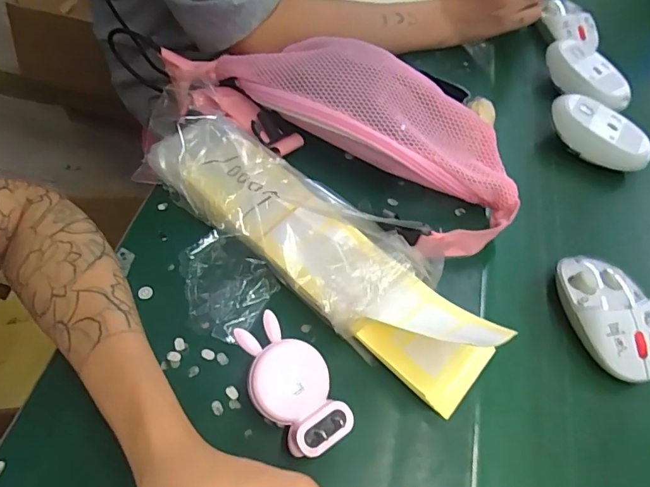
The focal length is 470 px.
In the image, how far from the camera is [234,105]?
452 millimetres

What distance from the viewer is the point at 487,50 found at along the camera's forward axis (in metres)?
0.584

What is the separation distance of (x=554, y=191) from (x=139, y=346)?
428 mm

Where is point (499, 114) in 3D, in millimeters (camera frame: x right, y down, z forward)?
(200, -149, 540)

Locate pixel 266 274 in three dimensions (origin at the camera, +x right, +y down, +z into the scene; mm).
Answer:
(-45, 24, 360)

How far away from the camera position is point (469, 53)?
569 millimetres

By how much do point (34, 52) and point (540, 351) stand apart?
4.472 feet

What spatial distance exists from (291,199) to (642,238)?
1.092ft

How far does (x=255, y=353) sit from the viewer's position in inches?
12.12

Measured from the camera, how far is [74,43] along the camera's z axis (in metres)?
1.101

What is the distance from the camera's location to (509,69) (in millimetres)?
588

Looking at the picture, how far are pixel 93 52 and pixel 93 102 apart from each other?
22.7 cm

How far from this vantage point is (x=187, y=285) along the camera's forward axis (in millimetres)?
322

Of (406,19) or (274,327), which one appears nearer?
(274,327)

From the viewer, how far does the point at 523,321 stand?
37.8cm

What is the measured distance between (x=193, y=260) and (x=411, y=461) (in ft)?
0.650

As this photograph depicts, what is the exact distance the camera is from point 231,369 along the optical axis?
1.083 ft

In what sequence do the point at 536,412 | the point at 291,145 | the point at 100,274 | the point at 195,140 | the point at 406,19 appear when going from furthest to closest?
the point at 406,19
the point at 291,145
the point at 195,140
the point at 536,412
the point at 100,274

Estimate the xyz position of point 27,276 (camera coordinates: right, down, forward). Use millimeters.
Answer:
(-201, 22, 310)

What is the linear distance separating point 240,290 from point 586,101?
0.409 m

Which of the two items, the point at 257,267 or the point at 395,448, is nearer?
the point at 395,448

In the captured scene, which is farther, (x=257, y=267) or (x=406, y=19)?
(x=406, y=19)

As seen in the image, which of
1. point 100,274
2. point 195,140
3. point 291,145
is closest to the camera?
point 100,274
